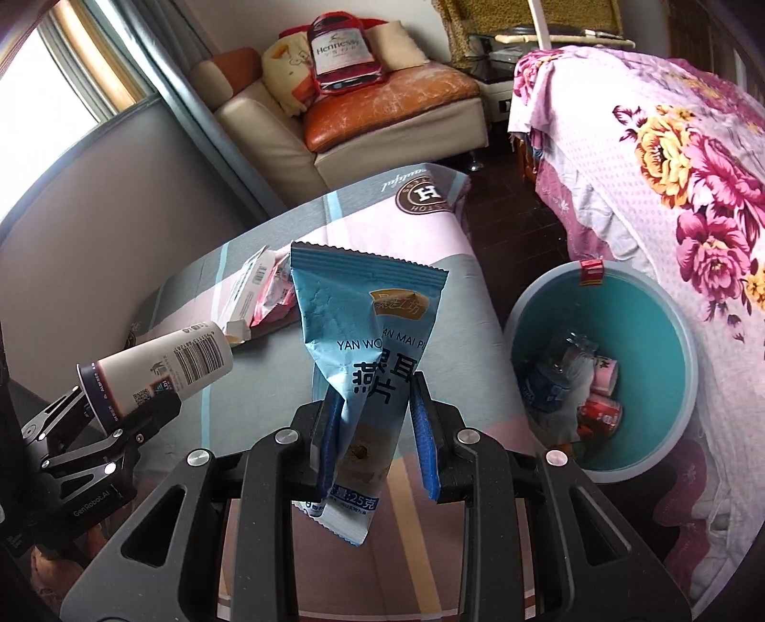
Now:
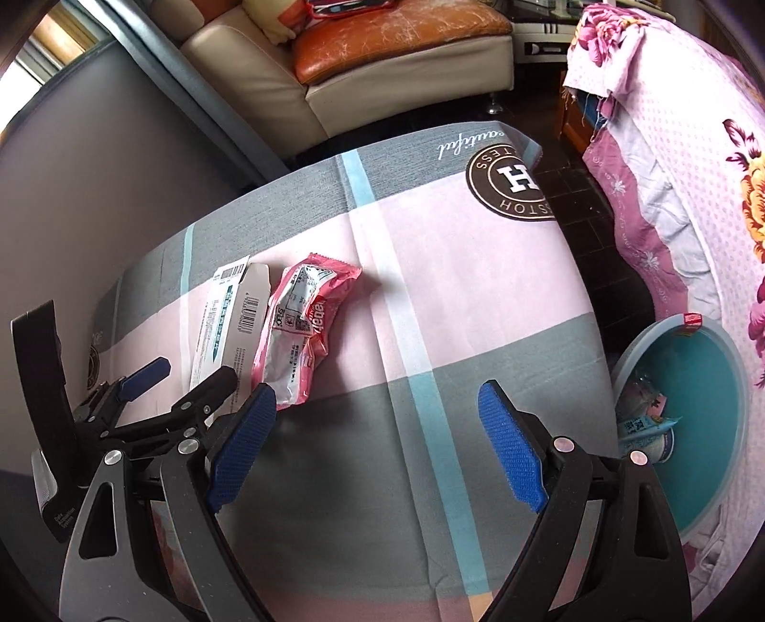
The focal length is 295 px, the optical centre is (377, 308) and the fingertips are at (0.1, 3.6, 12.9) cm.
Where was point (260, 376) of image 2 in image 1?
[261, 304]
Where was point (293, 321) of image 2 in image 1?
[286, 275]
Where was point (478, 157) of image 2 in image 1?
[405, 186]
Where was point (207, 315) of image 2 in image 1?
[234, 285]
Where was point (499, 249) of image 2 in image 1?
[407, 231]
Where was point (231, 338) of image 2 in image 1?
[247, 288]
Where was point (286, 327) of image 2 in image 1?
[282, 278]
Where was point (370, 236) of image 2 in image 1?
[336, 235]
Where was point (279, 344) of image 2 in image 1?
[277, 285]
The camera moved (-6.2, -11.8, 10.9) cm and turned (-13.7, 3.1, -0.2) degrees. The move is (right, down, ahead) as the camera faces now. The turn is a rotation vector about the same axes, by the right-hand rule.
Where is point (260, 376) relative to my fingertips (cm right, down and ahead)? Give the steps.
Same point in image 1: (261, 304)
Lens distortion: small
Without the rotation = (261, 304) rotated by (13.7, -3.1, 0.2) degrees = (238, 230)
Shift in y = 230 - 376 = -146 px
Pixels from centre = 230 - 308 = -78 px
Depth = (focal length * move down - pixels from centre * move ahead) / shift = (295 * (-11.8) - (-78) * 10.9) / (-146) = (-3481 - (-850.2)) / (-146) = -2630.8 / (-146) = 18.0 cm
Right of the camera ~ -7.7 cm
Down from the camera ~ 4.5 cm
From the fingertips = (right, down, depth) - fingertips = (-7.7, 4.5, 18.0) - (0.1, 3.6, 12.9) = (-7.8, 0.9, 5.1) cm
Between the fingers? no
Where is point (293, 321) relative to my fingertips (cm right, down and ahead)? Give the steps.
Same point in image 1: (286, 275)
Lens distortion: small
Without the rotation = (286, 275) rotated by (13.7, -3.1, 0.2) degrees = (262, 198)
Shift in y = 198 - 321 = -123 px
Pixels from centre = 198 - 308 = -110 px
Depth = (focal length * move down - pixels from centre * move ahead) / shift = (295 * (-11.8) - (-110) * 10.9) / (-123) = (-3481 - (-1199)) / (-123) = -2282 / (-123) = 18.6 cm
Right of the camera ~ -5.5 cm
Down from the camera ~ 0.8 cm
From the fingertips = (right, down, depth) - fingertips = (-5.5, 0.8, 18.6) - (0.1, 3.6, 12.9) = (-5.6, -2.8, 5.7) cm
Between the fingers? no
